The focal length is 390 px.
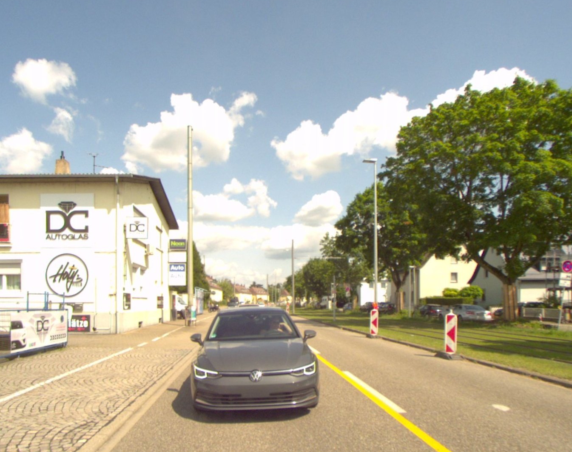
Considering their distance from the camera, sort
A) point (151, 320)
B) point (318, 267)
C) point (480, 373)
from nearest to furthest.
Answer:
point (480, 373), point (151, 320), point (318, 267)

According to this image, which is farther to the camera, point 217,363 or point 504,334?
point 504,334

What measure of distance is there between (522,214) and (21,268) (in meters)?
25.1

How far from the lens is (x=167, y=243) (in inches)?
1070

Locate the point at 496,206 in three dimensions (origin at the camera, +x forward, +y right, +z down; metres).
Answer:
(30.06, 14.73, -1.10)

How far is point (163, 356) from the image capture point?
1090 cm

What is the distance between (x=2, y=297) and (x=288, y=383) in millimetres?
17762

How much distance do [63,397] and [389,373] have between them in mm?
6624

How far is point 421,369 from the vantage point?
8994mm

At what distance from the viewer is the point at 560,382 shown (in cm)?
758

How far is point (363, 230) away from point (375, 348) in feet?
90.5

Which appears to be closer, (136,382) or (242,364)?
(242,364)

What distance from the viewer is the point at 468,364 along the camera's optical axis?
9878 mm

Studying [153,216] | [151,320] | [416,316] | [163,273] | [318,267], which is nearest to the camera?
[151,320]

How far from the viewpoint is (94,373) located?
7.98m

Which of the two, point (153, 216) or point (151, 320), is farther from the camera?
point (153, 216)

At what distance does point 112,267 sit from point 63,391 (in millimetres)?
11609

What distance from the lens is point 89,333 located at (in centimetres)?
1642

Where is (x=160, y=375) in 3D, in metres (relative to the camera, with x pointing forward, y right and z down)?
(8.05, -2.86, 3.33)

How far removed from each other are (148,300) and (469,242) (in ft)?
63.0

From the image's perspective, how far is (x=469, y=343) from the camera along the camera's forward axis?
600 inches

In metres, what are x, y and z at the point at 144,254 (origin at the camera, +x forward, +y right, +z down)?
(20.99, -7.91, 1.58)

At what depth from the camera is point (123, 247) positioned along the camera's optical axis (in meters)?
17.4
